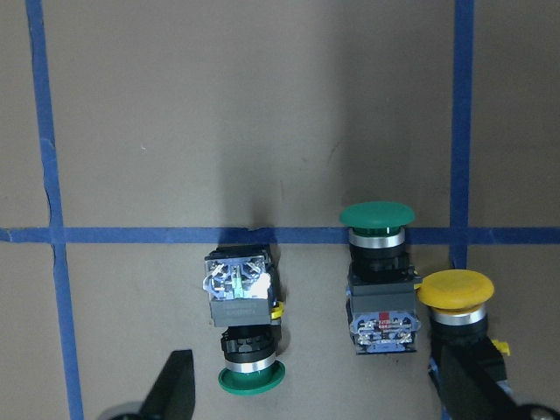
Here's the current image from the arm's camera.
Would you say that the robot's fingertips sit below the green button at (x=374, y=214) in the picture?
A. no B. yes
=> B. yes
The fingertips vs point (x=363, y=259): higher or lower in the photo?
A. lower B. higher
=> A. lower
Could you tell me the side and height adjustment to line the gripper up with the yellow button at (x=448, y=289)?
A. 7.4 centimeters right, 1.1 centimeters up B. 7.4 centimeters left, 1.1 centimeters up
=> A. 7.4 centimeters right, 1.1 centimeters up
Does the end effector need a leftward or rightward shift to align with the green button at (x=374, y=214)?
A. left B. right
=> B. right
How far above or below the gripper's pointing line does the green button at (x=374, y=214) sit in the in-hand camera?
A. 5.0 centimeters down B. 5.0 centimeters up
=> B. 5.0 centimeters up
